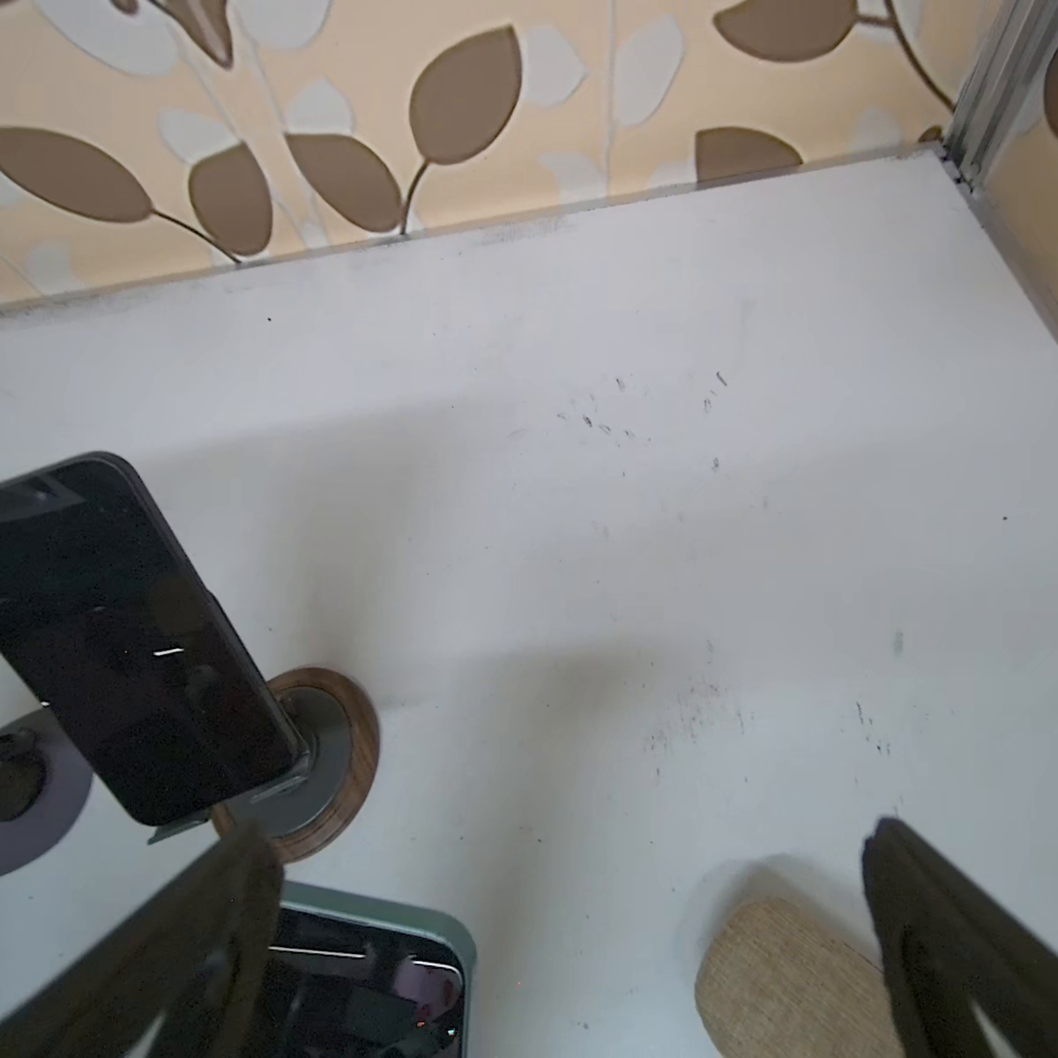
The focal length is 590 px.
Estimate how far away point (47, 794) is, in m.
0.329
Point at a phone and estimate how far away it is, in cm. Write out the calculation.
Pixel: (54, 553)
Edges: (8, 481), (209, 805)
Size in pixels = √((209 - 8)² + (805 - 481)²) = 381 px
Physical size ≈ 14.3 cm
Depth = focal length × physical size / size in pixels = 590 × 14.3 / 381 = 22.1 cm
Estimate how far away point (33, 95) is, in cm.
43.8
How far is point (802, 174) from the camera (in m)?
0.511
